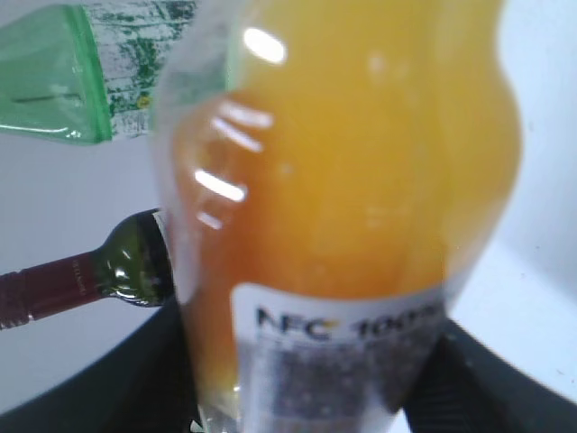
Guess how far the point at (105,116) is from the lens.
About 19.6 centimeters.
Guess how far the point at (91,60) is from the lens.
About 18.3 centimeters.
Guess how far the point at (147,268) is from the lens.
About 28.5 centimeters.
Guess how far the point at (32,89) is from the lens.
About 18.7 centimeters.
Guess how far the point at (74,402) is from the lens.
About 6.8 centimeters.
